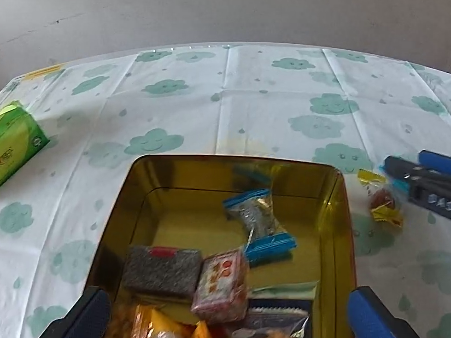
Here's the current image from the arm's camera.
Prompt: An instruction says 'move ___ from the yellow candy at (381, 195) to reach the green tissue pack' in the camera's view. Which word would make it wrong, left or right?
Response: right

Prompt: Which of the grey packet at (160, 270) or the green tissue pack leaves more empty space between itself and the top of the image?
Response: the grey packet

Prompt: Which object has less sideways clearance from the picture's right border, the yellow candy at (381, 195) or the green tissue pack?
Response: the yellow candy

Prompt: In a top-to-bottom list of what's in the photo, would the blue-ended packet at (261, 224) be placed after the green tissue pack?
Response: yes

